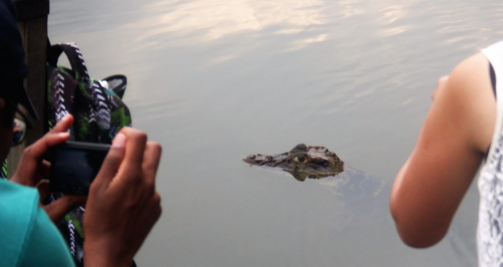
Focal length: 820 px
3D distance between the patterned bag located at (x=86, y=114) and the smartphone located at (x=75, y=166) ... 396 mm
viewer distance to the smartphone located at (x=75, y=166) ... 1210 mm
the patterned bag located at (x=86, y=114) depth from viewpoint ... 1591 mm
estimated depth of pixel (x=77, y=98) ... 1583 mm
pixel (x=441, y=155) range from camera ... 1157 mm
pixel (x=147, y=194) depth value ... 1165 mm
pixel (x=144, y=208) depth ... 1172 mm
